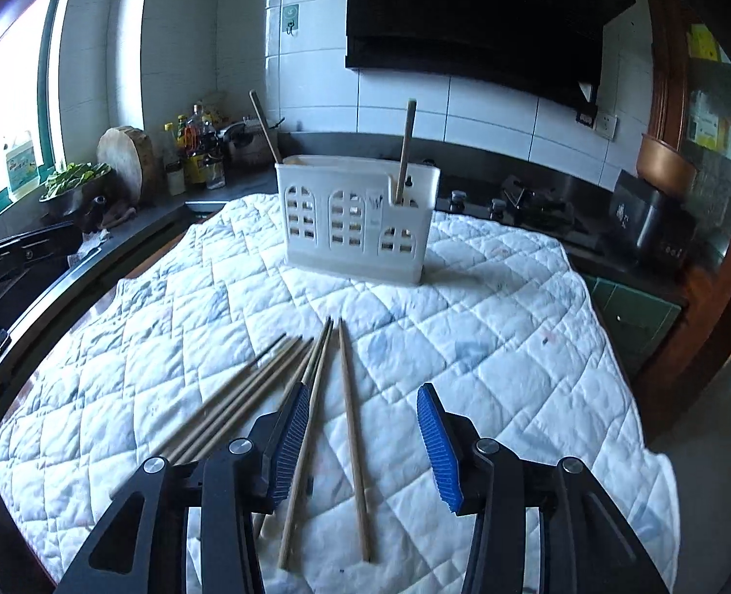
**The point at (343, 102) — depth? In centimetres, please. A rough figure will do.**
That's 97 centimetres.

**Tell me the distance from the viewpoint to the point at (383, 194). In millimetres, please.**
Roughly 315 millimetres.

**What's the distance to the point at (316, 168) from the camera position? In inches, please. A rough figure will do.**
I'd say 12 inches.

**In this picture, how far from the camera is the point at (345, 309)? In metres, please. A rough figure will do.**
It's about 0.34 metres away.

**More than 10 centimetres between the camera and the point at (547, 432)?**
yes

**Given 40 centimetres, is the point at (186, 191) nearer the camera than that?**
no

